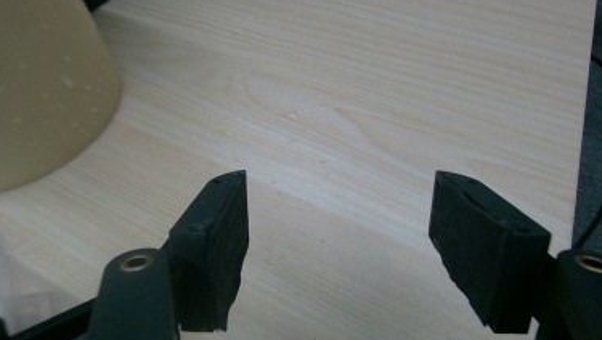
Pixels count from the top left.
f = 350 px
how far away is point (355, 241) from point (220, 199)
Use meters. Just the number. Answer: 0.111
what depth is point (402, 331) at
Use meters. Just the number. Answer: 0.153
Looking at this photo, is point (249, 263) farther from the camera than point (135, 10)? Return a boolean. Answer: false
Tell me how far into the scene point (220, 199) sits, measured from the camera. Use meters. Just the number. Answer: 0.082
Determine whether point (113, 76) or point (355, 241) is closer to the camera. Answer: point (355, 241)
